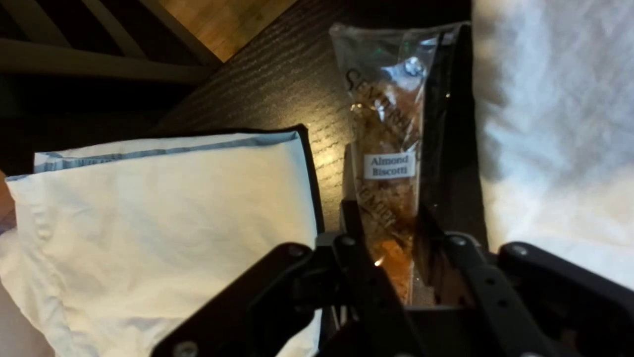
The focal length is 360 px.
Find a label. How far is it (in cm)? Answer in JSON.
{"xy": [386, 166], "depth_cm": 14.9}
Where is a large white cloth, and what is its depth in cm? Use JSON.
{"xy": [553, 45], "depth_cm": 16.4}
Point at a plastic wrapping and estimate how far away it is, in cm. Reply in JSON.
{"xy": [384, 123], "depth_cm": 14.6}
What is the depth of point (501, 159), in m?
0.185
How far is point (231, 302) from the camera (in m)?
0.096
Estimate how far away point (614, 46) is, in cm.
16.0
